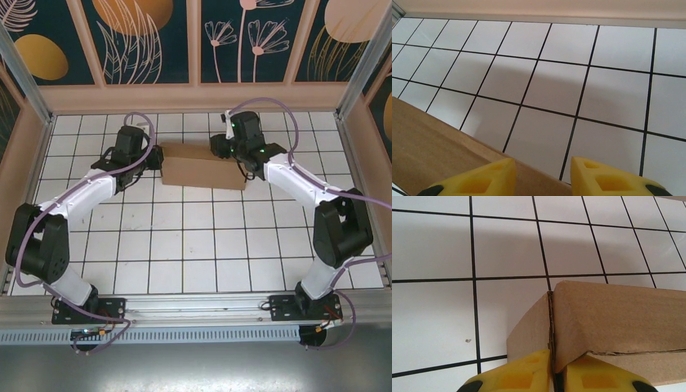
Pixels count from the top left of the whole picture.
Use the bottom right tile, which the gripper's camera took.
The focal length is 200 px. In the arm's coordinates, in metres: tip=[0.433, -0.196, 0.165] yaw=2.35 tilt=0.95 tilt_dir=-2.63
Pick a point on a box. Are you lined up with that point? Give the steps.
Box: pixel (631, 315)
Going straight down, the gripper lands at: (556, 359)
Gap right in the image ~ 0.032 m
Gap up in the image ~ 0.019 m
Image right, in the arm's axes = (cos(yaw), sin(yaw)) = (cos(2.35), sin(2.35)) = (-0.703, 0.711)
Image up, in the arm's axes = (-sin(yaw), cos(yaw)) = (-0.711, -0.703)
Move = gap right * image right + gap up * image up = 0.032 * (-0.703, 0.711) + 0.019 * (-0.711, -0.703) = (-0.036, 0.009) m
Target = tip + move = (0.433, -0.196) + (-0.036, 0.009) = (0.397, -0.187) m
Distance to move = sqrt((-0.036)**2 + 0.009**2) = 0.037 m
Lined up (within 0.02 m)? 0.037 >= 0.02, so no
